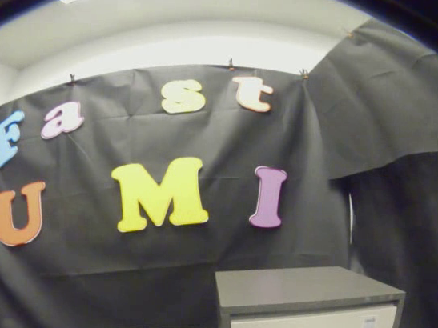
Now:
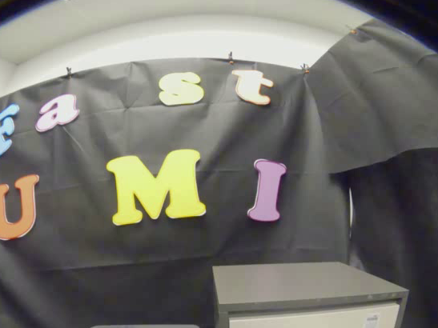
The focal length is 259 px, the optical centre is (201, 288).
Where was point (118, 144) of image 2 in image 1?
[122, 152]
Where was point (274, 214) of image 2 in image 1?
[275, 220]
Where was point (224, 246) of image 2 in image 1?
[227, 252]
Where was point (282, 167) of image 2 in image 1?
[283, 174]
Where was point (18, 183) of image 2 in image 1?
[24, 190]
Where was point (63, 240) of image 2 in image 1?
[69, 246]
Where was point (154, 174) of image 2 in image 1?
[157, 181]
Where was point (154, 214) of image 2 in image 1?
[158, 221]
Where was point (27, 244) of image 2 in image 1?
[33, 250]
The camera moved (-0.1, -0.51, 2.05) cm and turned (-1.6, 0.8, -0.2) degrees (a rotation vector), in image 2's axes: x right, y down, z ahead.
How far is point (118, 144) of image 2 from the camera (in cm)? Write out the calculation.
In image 1: (122, 152)
Lens distortion: too large to triangulate
Depth by eye ≈ 81.5 cm
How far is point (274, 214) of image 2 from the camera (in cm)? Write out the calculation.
In image 1: (275, 220)
Lens distortion: too large to triangulate
Depth by eye ≈ 98.0 cm
